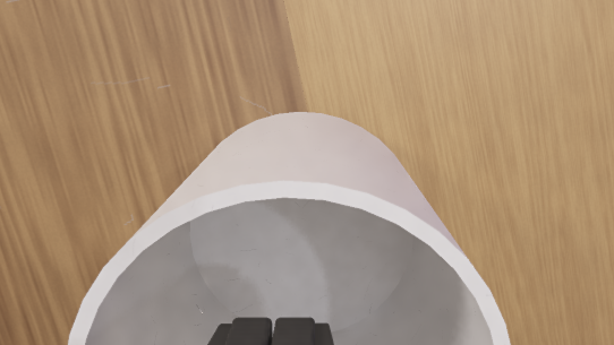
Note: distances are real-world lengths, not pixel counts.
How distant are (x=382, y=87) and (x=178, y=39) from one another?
2.77 inches

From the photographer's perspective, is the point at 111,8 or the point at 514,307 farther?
the point at 514,307

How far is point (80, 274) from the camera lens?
22.6cm

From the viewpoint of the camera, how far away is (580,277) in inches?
8.83

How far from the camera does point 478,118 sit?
213mm

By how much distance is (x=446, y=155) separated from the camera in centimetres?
21.5

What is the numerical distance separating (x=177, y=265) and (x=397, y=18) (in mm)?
108

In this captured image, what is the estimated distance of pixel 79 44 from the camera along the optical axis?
0.21m

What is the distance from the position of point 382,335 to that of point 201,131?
3.64 inches

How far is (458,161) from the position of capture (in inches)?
8.49

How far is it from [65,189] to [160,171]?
3.4 cm

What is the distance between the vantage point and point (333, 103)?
0.696ft

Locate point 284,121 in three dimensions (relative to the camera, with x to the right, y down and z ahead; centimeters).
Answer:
(-0.7, -1.6, 18.9)

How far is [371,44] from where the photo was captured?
0.21 meters

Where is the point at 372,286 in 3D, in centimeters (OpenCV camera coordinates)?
(2.3, 4.1, 22.1)

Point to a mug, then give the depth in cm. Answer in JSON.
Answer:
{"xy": [295, 267], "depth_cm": 22.0}
